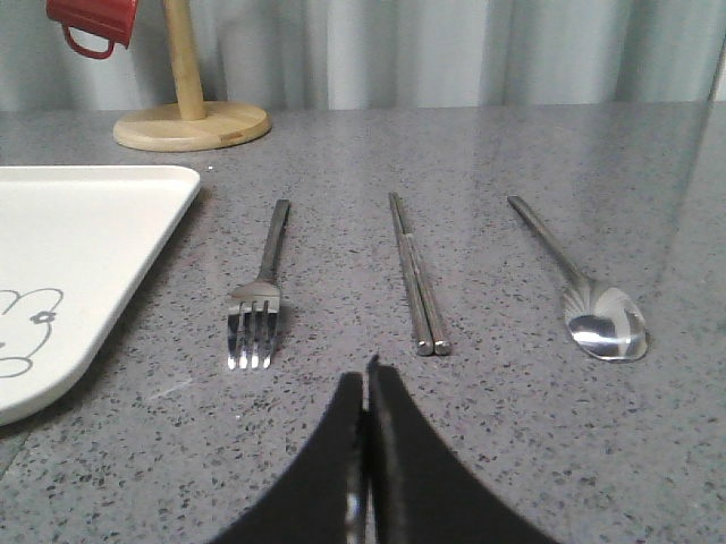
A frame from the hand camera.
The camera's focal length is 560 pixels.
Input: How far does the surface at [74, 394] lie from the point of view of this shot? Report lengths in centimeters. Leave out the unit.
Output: 22.6
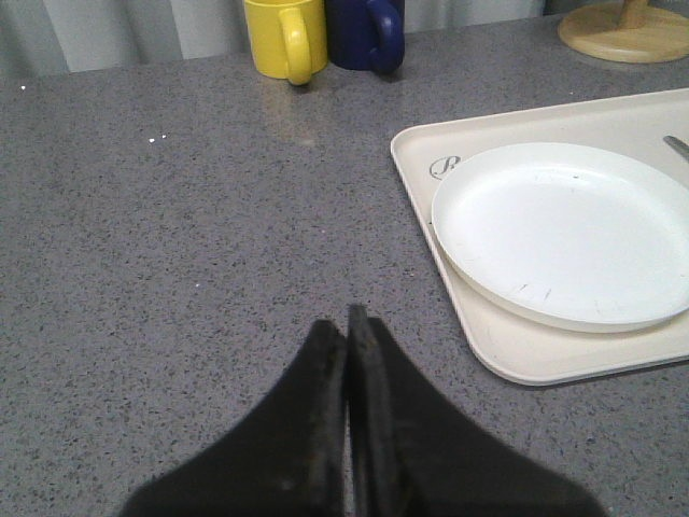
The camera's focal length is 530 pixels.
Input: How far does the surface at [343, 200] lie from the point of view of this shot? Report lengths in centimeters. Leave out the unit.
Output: 42.5
